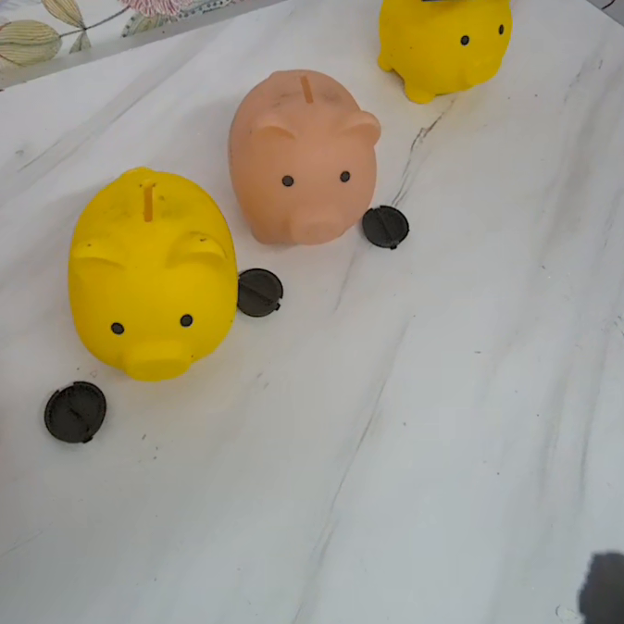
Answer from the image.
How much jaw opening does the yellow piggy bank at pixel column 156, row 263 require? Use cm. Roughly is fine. approx. 9 cm
